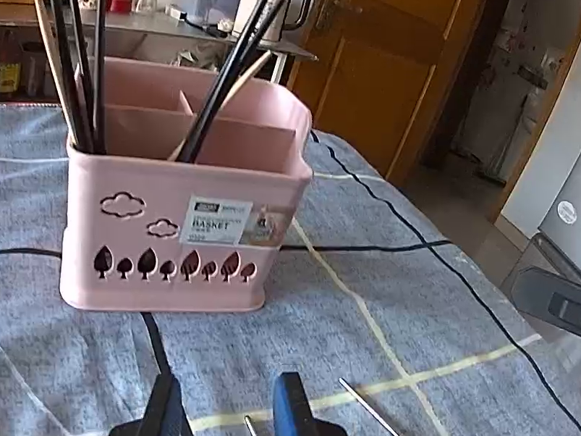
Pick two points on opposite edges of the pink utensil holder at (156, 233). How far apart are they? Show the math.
True size ≈ 13.6 cm
Edge pixels: (68, 182), (301, 195)
Apparent size = √((301 − 68)² + (195 − 182)²) = 233 px
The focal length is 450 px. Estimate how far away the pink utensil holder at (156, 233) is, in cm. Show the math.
Distance from the camera = focal length × true size ÷ apparent size = 450 × 13.6 ÷ 233 = 26.3 cm
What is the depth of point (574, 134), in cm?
197.6
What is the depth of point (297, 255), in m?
0.383
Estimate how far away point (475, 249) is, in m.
2.218
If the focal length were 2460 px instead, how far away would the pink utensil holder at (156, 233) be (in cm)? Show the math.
Distance from the camera = focal length × true size ÷ apparent size = 2460 × 13.6 ÷ 233 = 143.6 cm
